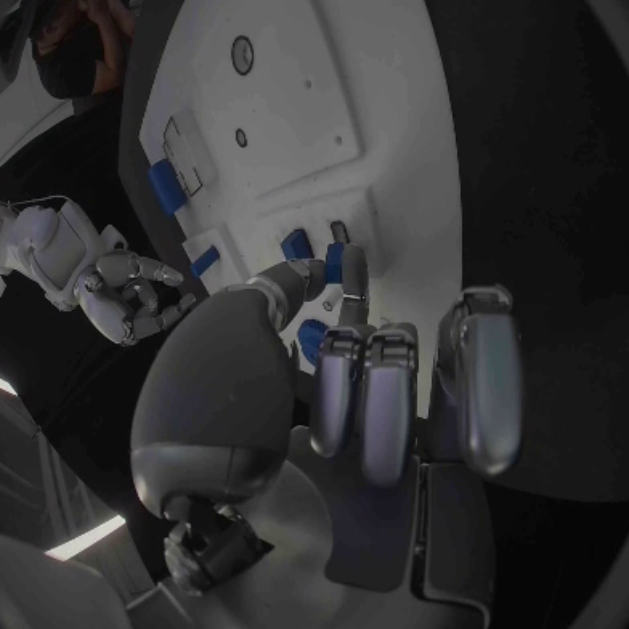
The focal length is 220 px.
(1) Which is nearer to the camera, would you say: pixel <393, 318> or pixel <409, 291>?
Solution: pixel <409, 291>
(2) What's the range from the camera to pixel <470, 268>?
Solution: approx. 11.5 centimetres
(3) Could you tell me how far apart pixel <409, 291> and pixel <233, 81> really are?
Solution: approx. 17.4 centimetres
(4) Which lies at the greater depth: pixel <233, 81> or pixel <236, 257>?
Solution: pixel <236, 257>
(5) Let me know the depth of pixel <411, 299>.
Solution: approx. 14.9 centimetres
